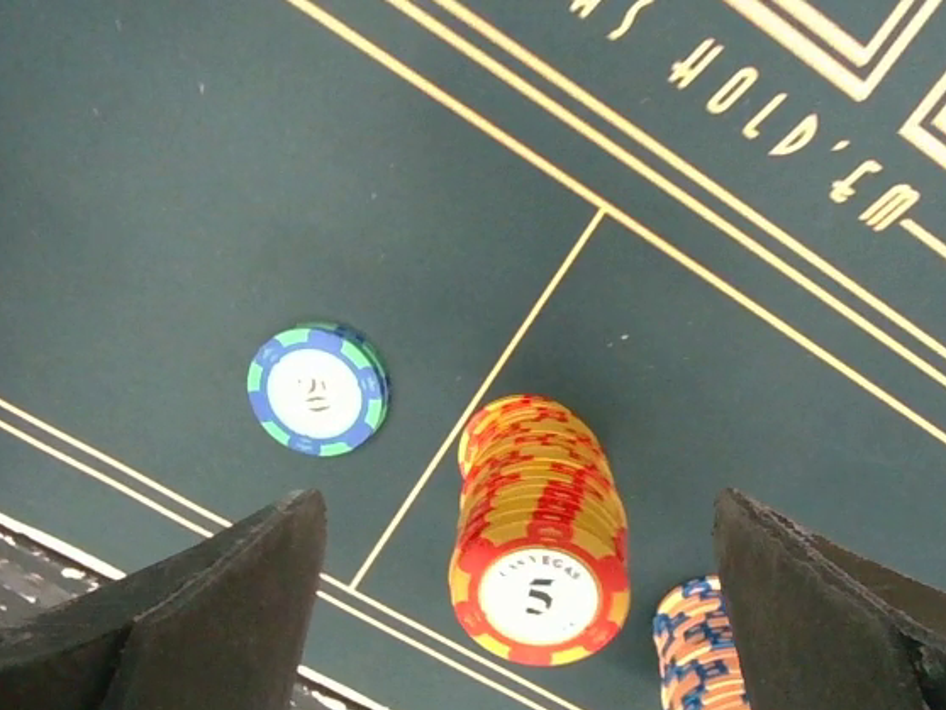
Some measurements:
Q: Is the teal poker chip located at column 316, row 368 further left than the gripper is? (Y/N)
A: Y
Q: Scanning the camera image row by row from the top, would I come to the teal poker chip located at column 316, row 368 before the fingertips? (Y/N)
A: Y
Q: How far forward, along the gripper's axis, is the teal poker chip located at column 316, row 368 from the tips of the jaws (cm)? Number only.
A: 7.2
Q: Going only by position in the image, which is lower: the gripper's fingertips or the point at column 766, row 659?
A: the point at column 766, row 659
